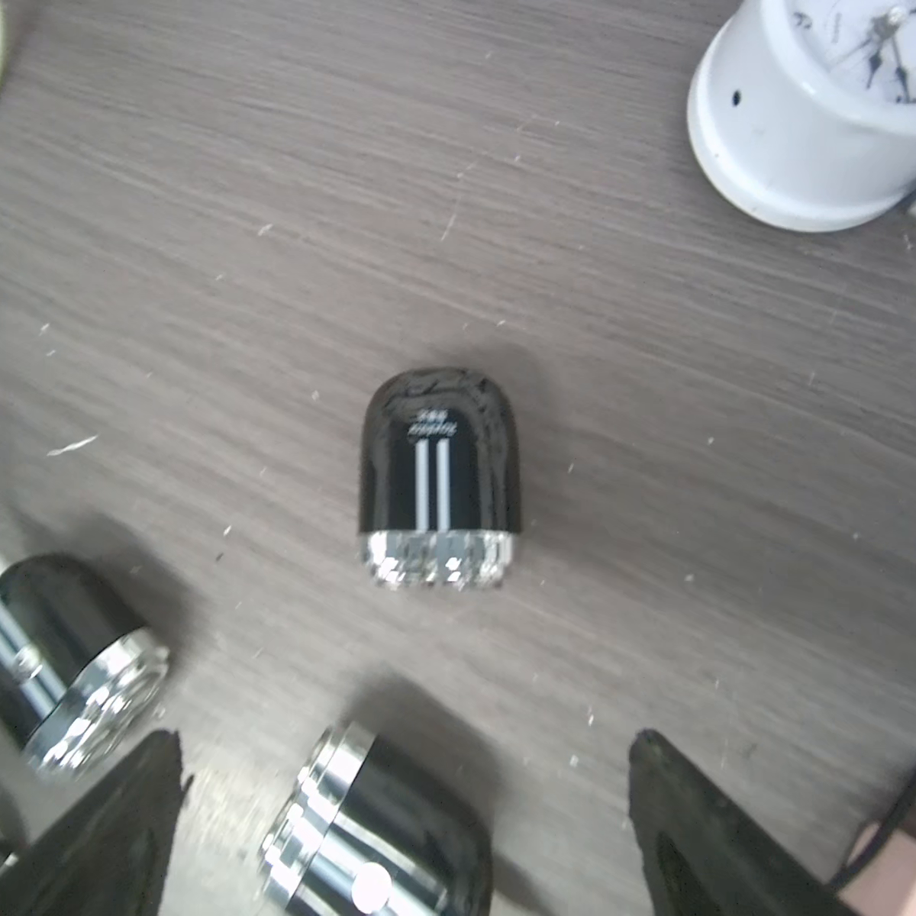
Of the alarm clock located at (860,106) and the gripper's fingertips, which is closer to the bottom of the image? the gripper's fingertips
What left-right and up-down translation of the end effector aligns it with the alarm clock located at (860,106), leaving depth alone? right 0.125m / up 0.107m
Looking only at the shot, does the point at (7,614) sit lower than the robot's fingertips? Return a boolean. false
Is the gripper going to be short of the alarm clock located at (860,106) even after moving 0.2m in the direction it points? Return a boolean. false
